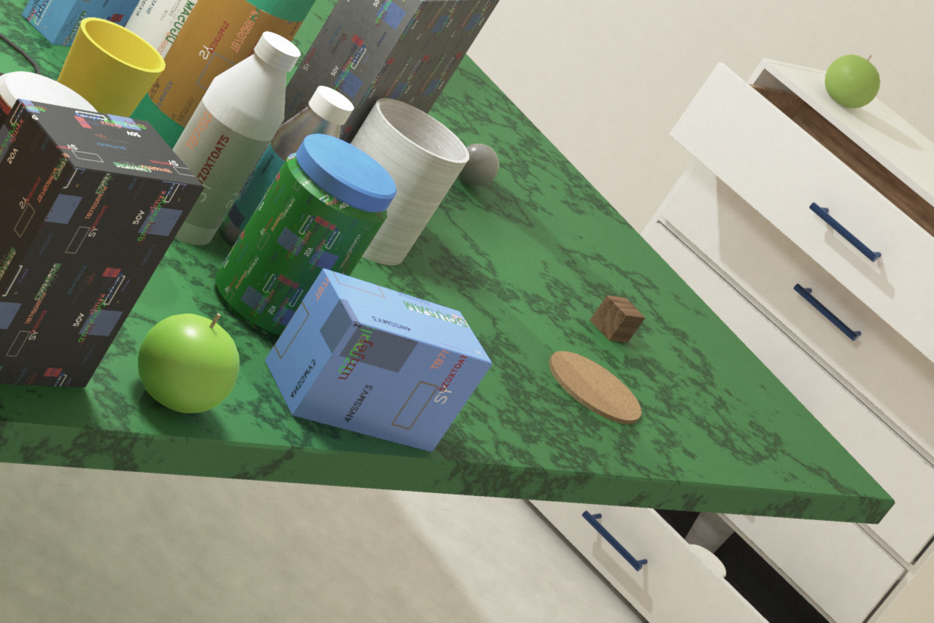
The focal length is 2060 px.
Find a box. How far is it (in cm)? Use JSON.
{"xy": [79, 234], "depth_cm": 114.5}
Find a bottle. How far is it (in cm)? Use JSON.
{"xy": [233, 132], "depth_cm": 144.7}
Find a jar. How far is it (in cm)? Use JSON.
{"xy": [304, 230], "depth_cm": 139.5}
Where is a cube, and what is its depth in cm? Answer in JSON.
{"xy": [617, 319], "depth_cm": 179.2}
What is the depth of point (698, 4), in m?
4.05
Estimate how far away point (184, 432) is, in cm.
125.9
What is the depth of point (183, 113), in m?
1.55
